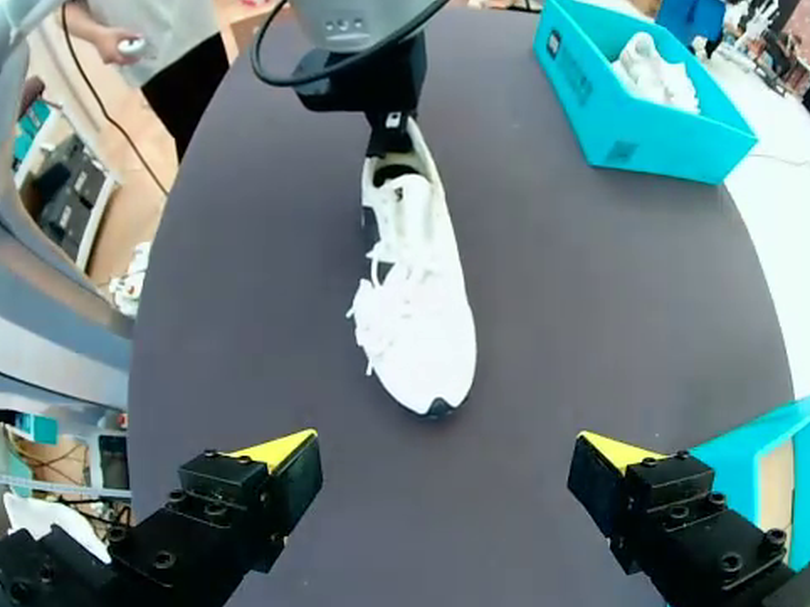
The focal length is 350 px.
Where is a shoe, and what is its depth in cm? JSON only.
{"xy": [412, 315], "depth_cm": 29.2}
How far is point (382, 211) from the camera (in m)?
0.307
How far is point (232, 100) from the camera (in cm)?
48.1
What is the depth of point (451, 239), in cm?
32.2
